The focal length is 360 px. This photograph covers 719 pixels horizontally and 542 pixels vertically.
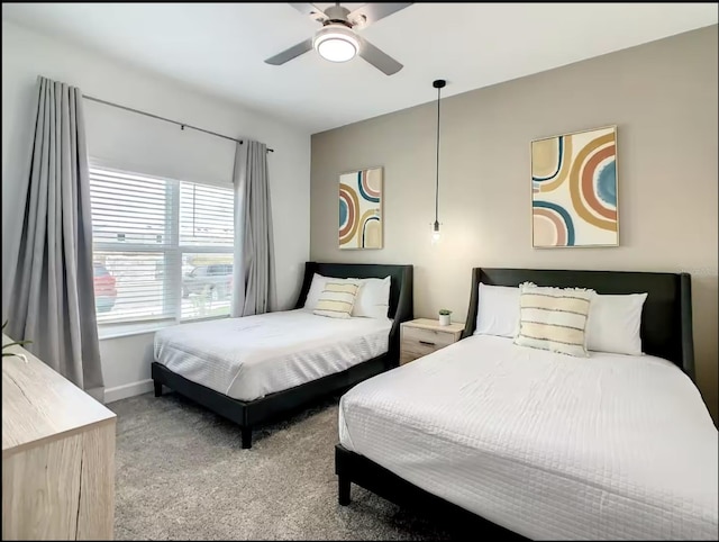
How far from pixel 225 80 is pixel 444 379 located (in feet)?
8.35

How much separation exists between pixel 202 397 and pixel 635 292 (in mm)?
2852

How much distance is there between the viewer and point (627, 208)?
72.0 inches

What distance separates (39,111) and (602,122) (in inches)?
100

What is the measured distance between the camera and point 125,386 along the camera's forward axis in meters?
2.89

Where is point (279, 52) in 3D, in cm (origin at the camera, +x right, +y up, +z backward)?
(-48, 129, -214)

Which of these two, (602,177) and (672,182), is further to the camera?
(602,177)

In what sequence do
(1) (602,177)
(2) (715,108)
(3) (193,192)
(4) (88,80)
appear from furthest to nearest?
(3) (193,192), (1) (602,177), (4) (88,80), (2) (715,108)

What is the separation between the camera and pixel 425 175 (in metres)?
3.53

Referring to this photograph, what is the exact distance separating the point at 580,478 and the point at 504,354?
47.8 inches

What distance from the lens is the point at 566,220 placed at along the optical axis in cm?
258

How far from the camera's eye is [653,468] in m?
1.04

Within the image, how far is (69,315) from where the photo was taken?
1.68 meters

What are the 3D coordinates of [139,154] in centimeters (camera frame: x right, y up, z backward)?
(-173, 91, -284)

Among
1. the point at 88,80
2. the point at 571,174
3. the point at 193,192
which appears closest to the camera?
the point at 88,80

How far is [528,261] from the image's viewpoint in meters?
2.90

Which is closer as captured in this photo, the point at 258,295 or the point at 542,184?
the point at 542,184

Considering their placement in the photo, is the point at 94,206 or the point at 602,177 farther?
the point at 94,206

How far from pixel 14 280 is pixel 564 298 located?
269 centimetres

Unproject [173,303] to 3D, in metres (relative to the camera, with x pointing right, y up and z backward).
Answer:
(-1.64, -0.28, -3.20)

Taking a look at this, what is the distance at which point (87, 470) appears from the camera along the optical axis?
958mm

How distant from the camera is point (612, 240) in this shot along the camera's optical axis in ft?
6.97

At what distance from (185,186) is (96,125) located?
2.86 ft
